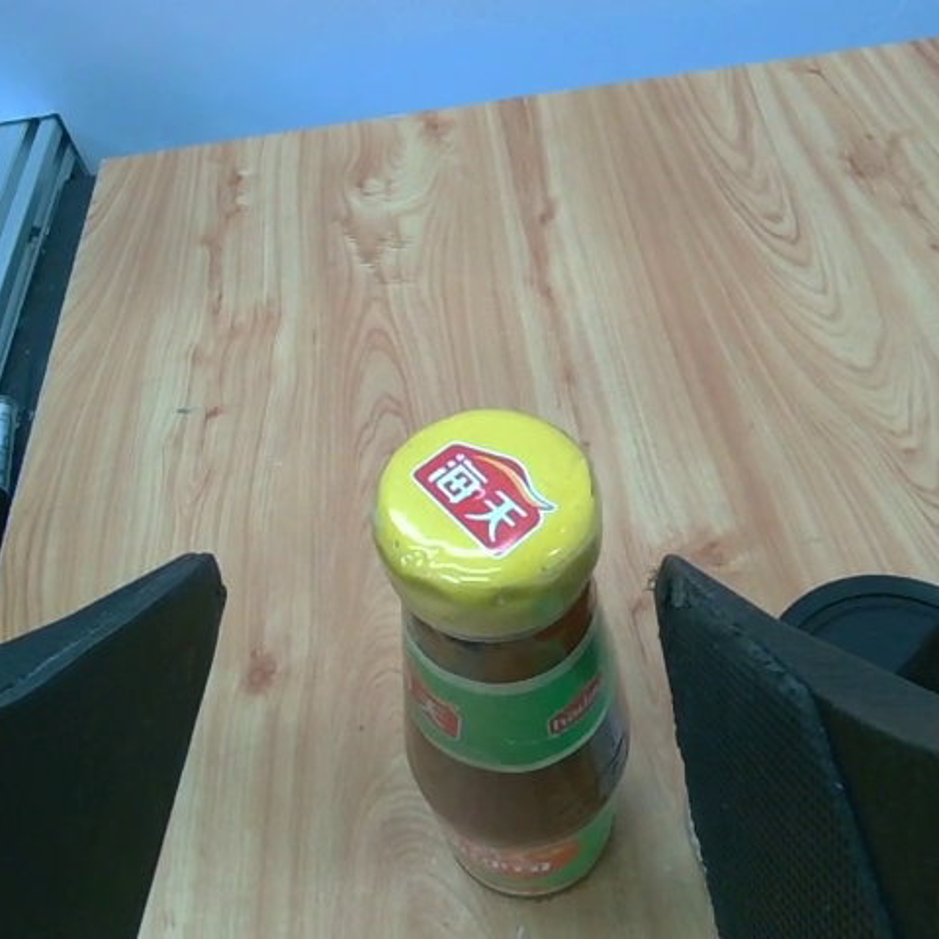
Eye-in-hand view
Query: fingers to the yellow-capped sauce bottle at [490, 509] how far
[m] Digits only.
Result: 0.037
